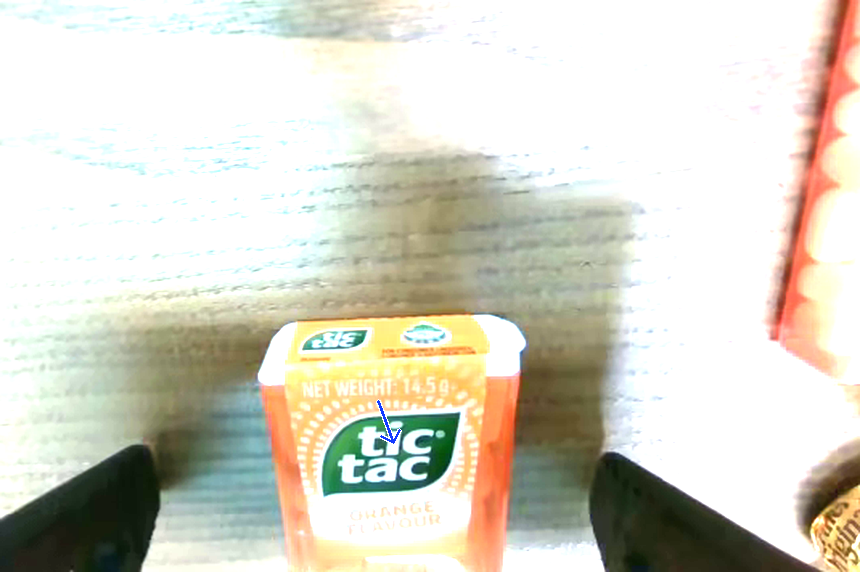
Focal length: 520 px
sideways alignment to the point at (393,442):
Right: 0.005 m
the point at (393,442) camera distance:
0.080 m
